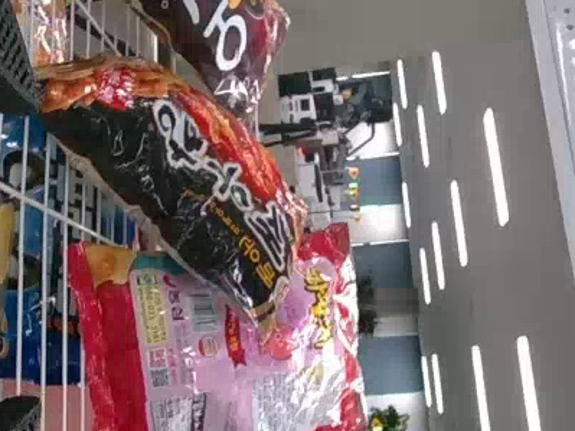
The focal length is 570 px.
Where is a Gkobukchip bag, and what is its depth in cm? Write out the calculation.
Pixel: (179, 159)
Opposite edges: (72, 63), (290, 267)
Size in the image = sqrt((290 - 72)^2 + (267 - 63)^2) = 299 px
Physical size: about 19.0 cm
Depth = focal length * physical size / size in the image = 570 * 19.0 / 299 = 36.2 cm
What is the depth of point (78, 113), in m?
0.322
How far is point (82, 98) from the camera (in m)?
0.324
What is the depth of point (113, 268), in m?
0.367
